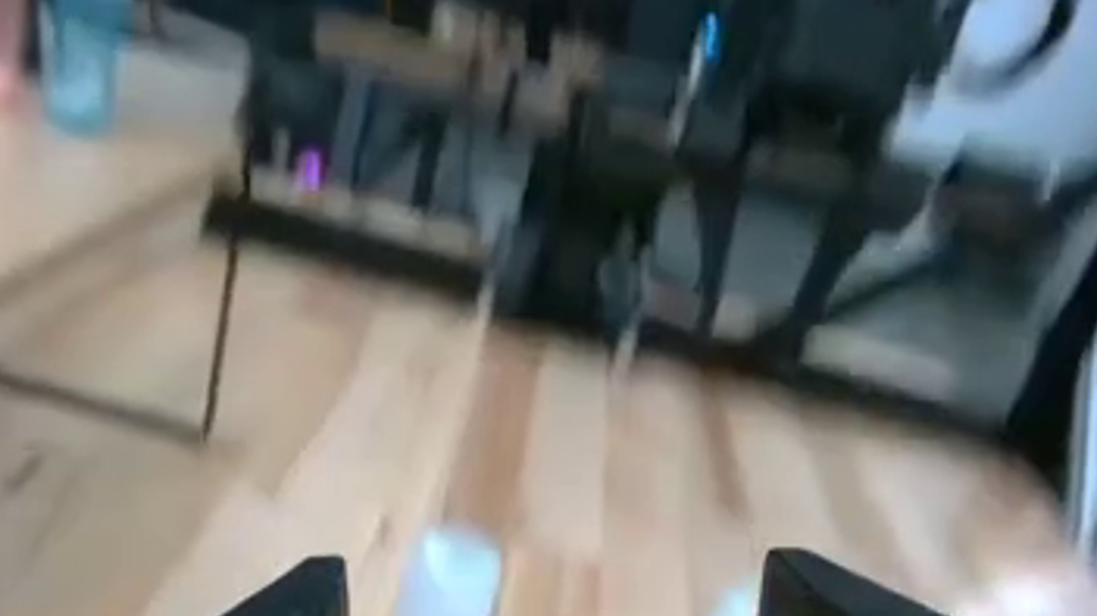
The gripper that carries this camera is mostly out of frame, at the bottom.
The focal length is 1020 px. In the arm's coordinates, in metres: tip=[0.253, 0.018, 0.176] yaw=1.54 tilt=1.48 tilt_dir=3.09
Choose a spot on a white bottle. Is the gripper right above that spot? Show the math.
White bottle: pixel (445, 601)
Spot straight below the gripper: below the image
Error right in the image ≈ 0.019 m
Error up in the image ≈ 0.191 m
Image right, in the arm's axes = (cos(yaw), sin(yaw)) = (cos(1.54), sin(1.54)) = (0.031, 1.000)
Image up, in the arm's axes = (-sin(yaw), cos(yaw)) = (-1.000, 0.031)
Move = error right × image right + error up × image up = 0.019 × (0.031, 1.000) + 0.191 × (-1.000, 0.031) = (-0.190, 0.025) m
New position = tip + move = (0.253, 0.018) + (-0.190, 0.025) = (0.063, 0.043) m
Length of the move = √((-0.190)² + 0.025²) = 0.192 m
Lined up (within 0.02 m)? 0.192 ≥ 0.02, so no
